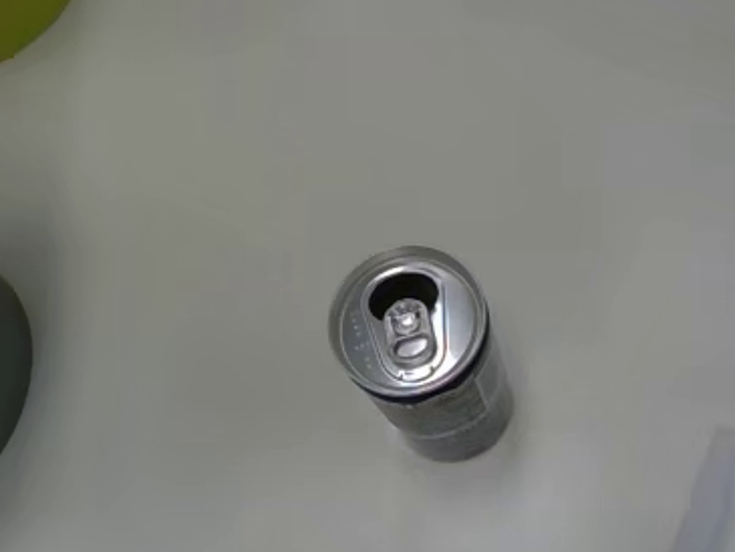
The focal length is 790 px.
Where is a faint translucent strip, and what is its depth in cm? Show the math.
Position in the image: (721, 510)
Opposite edges: (683, 513), (730, 532)
Size in the image = √((730 - 683)² + (532 - 513)²) = 51 px
Actual size ≈ 1.9 cm
Depth = focal length × actual size / size in the image = 790 × 1.9 / 51 = 29.4 cm
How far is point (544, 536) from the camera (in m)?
0.327
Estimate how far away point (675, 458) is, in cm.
32.5
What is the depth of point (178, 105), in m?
0.435
